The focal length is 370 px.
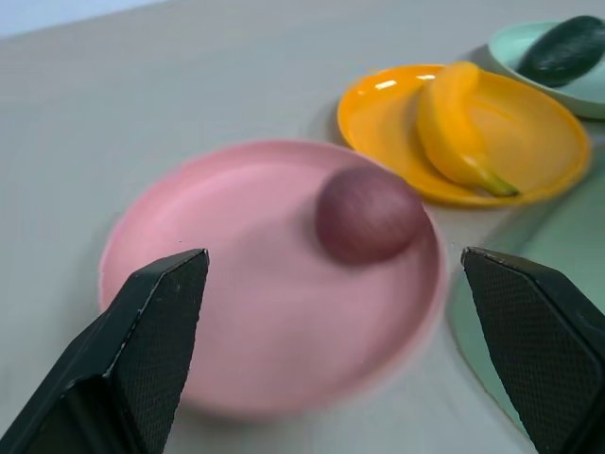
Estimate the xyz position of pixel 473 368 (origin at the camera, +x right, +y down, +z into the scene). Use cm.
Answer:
(8.4, 6.8, 18.1)

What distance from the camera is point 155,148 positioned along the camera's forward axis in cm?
31.0

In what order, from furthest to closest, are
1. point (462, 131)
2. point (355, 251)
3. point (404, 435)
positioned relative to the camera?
1. point (462, 131)
2. point (355, 251)
3. point (404, 435)

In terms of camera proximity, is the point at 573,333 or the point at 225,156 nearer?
the point at 573,333

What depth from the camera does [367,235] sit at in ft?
0.66

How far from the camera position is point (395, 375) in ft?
0.59

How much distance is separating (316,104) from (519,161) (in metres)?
0.18

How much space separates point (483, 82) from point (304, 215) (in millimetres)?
241

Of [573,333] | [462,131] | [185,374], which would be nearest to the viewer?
[573,333]

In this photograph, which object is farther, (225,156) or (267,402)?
(225,156)

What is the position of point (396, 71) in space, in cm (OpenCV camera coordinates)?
(9.1, -15.3, 35.7)

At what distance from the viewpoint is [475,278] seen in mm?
94

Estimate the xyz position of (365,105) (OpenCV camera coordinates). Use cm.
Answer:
(5.7, -11.3, 33.6)

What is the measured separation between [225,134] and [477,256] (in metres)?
0.27

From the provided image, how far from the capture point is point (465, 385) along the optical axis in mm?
177

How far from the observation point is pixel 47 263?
9.00 inches

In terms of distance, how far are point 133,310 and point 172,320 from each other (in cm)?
1.3

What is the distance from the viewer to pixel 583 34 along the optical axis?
1.114 ft

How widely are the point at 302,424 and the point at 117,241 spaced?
143mm

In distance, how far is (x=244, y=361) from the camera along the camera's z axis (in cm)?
18.0

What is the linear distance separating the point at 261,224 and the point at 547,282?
0.628 feet

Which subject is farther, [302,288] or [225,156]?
[225,156]

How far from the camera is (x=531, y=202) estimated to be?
0.26m
